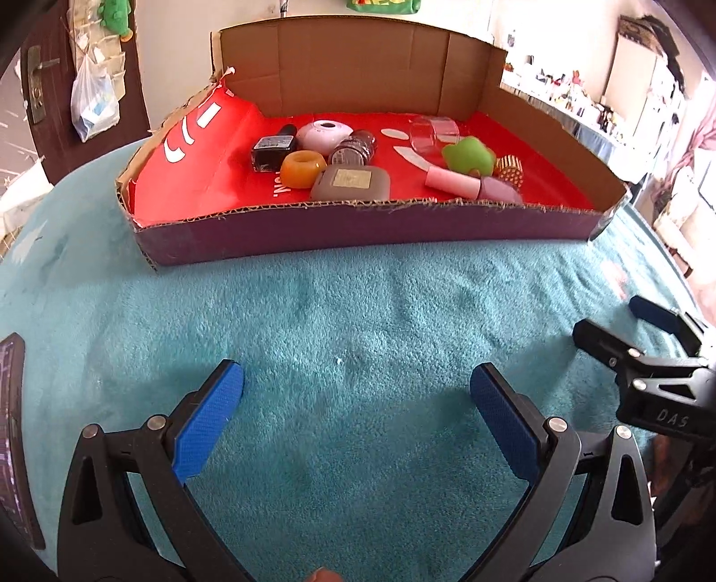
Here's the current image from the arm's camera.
Could you estimate how far the cardboard tray located at (358, 223) is from the camera? [millimetres]
133 millimetres
Let me know the depth of the compact located at (350, 182). [millimetres]
163 millimetres
what is distance of the teal blanket located at (358, 323) to the camera
[millimetres]
129 millimetres
